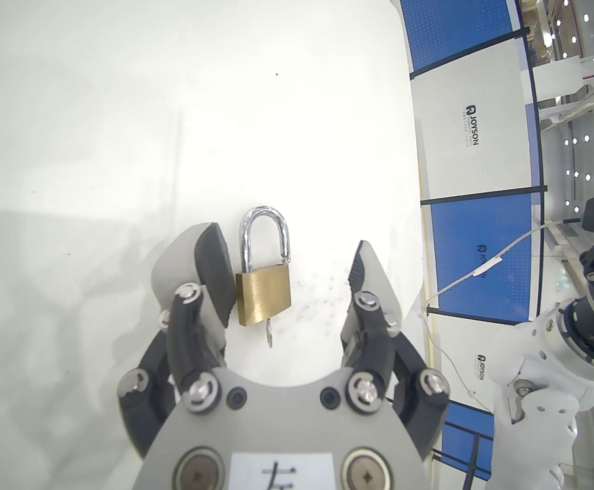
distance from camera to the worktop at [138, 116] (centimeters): 10.5
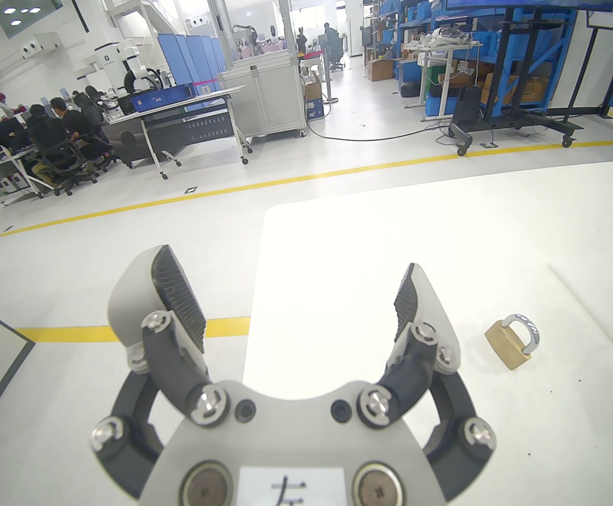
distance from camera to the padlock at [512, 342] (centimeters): 22.3
